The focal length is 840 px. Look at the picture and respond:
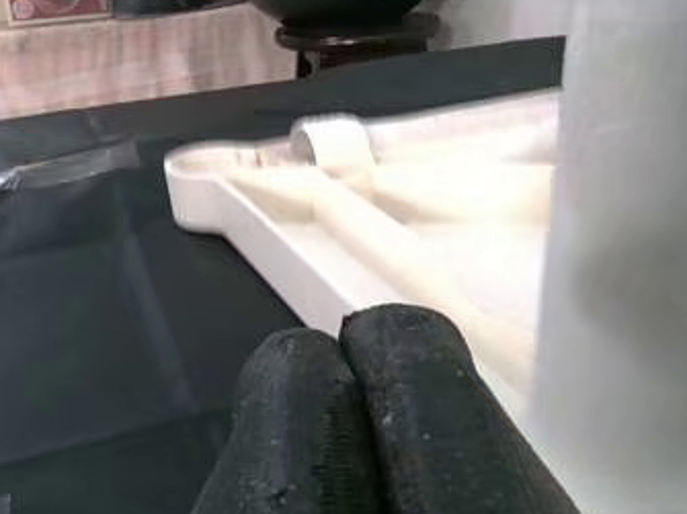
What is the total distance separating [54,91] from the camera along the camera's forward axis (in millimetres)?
1259

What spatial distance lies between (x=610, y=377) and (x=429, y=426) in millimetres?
111

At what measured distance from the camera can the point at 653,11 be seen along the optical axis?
0.139 m

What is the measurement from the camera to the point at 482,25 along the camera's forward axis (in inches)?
48.80

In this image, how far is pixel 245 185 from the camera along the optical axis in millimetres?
432

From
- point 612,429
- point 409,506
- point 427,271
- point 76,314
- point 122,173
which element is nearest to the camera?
point 409,506

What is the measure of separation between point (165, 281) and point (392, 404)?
1.179ft

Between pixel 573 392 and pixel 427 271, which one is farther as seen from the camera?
pixel 427 271

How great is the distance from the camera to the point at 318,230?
0.396 metres

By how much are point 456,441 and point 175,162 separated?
423 mm

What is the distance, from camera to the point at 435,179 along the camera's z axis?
0.450 metres

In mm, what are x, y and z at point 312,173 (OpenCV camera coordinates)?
(-16, -43, 432)

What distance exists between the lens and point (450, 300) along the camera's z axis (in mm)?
290

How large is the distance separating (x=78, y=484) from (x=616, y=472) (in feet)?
0.608

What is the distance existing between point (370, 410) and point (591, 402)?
10.9 cm

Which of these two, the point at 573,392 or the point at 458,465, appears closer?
the point at 458,465

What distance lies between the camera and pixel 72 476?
0.287 meters

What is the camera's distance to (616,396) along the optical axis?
17.2cm

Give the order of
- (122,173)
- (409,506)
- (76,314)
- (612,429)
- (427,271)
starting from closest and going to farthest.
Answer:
1. (409,506)
2. (612,429)
3. (427,271)
4. (76,314)
5. (122,173)

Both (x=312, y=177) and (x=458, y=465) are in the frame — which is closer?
(x=458, y=465)

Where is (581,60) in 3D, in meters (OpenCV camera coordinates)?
(0.043, -0.036, 0.155)

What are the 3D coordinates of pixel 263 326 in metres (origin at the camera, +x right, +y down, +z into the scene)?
(-0.036, 0.031, 0.373)

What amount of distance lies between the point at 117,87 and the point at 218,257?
929mm
